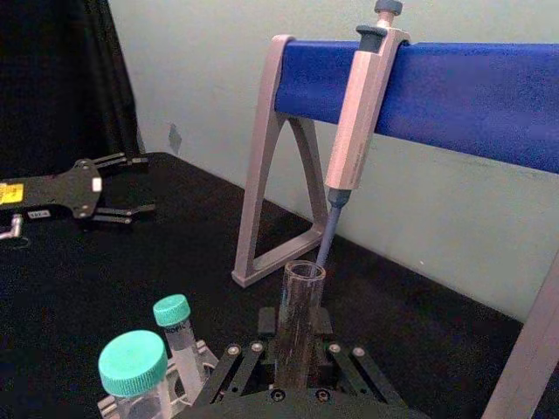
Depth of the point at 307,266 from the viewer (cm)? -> 14.3 centimeters
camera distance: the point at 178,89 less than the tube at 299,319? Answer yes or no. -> no
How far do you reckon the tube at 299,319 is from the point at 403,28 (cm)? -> 34.2 centimeters
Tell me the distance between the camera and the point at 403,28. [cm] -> 35.5 centimeters
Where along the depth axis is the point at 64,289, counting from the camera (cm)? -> 42.6 centimeters
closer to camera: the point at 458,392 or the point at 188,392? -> the point at 188,392
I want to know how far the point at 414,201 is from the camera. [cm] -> 41.0 centimeters
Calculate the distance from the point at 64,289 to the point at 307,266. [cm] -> 40.4 centimeters
